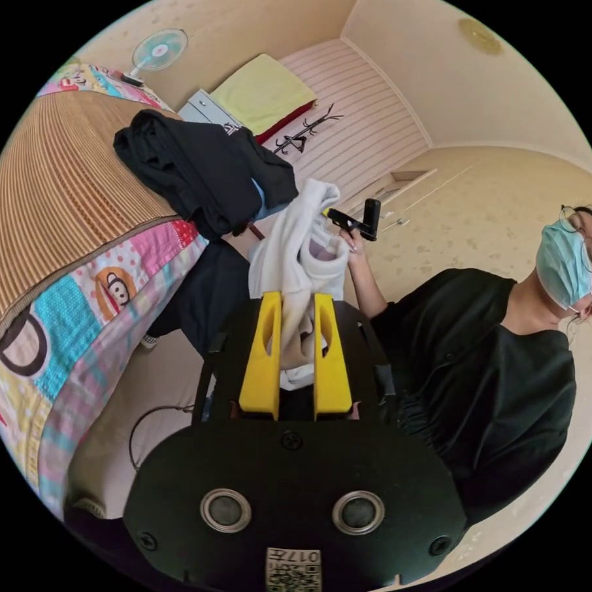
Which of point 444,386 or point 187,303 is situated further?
point 187,303

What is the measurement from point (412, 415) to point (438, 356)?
0.403ft

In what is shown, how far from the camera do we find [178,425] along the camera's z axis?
722 millimetres

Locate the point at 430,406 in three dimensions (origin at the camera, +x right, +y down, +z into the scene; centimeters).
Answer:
(24.0, 19.7, 24.0)

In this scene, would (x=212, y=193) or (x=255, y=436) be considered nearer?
(x=255, y=436)

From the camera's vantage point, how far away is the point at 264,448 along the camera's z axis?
1.72 inches

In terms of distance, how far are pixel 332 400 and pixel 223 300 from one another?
0.45 metres

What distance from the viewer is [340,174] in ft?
7.77

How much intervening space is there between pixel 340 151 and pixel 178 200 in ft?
8.88

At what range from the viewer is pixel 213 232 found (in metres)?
0.50

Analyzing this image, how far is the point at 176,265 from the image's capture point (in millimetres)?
387

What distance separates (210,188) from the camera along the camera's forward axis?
0.37 metres

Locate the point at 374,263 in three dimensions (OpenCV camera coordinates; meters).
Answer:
(0.580, -0.245, 1.277)

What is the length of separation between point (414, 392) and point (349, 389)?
1.055ft

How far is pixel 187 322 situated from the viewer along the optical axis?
1.612 ft

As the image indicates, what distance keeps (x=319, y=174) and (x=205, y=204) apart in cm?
256.9

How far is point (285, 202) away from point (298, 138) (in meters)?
2.11

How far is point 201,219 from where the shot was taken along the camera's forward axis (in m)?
0.46

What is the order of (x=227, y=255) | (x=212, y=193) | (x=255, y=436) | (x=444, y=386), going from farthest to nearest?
(x=227, y=255) > (x=212, y=193) > (x=444, y=386) > (x=255, y=436)

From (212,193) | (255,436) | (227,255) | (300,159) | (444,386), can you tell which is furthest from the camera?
(300,159)

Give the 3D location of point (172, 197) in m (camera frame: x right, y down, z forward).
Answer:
(-0.326, -0.260, 0.384)

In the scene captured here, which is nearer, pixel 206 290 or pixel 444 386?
pixel 444 386

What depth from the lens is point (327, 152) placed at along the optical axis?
215.3 centimetres
